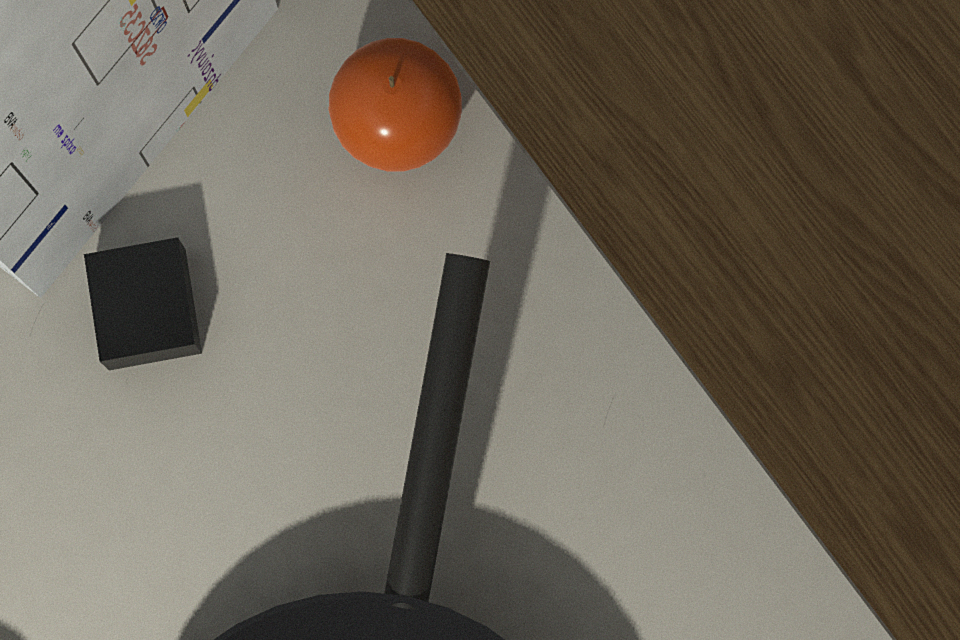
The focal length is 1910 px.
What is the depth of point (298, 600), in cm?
91.8
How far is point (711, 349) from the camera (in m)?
1.79
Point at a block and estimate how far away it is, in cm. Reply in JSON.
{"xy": [142, 304], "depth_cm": 96.9}
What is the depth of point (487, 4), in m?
1.87
